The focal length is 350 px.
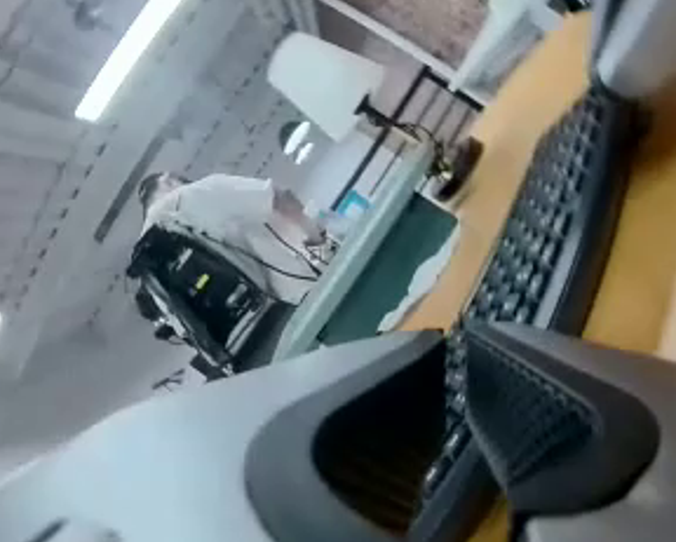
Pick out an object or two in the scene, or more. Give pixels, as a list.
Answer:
- keyboard (541,228)

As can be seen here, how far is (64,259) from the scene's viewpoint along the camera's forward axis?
8.522ft

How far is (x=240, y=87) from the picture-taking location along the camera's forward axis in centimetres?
321.4

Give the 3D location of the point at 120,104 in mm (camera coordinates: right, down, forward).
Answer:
(-1672, -1175, 2204)

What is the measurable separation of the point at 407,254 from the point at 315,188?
3.244 metres

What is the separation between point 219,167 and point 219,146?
8.94 inches

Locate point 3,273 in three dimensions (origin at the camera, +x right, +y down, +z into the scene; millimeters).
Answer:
(-2656, 211, 2270)

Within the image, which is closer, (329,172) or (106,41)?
(106,41)

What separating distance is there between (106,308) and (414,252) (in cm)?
430.0

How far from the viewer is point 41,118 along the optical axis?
1.670m

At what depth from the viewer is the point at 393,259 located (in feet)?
1.491

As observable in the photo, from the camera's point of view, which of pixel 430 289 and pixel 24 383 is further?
pixel 24 383

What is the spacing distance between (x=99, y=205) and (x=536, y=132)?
3.064m

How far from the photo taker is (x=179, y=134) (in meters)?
2.900

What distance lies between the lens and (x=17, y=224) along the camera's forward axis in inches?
82.78

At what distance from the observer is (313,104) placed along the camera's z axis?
21.38 inches

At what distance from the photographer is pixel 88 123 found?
6.801ft

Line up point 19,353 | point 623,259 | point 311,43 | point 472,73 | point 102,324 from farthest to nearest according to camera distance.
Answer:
1. point 102,324
2. point 19,353
3. point 472,73
4. point 311,43
5. point 623,259
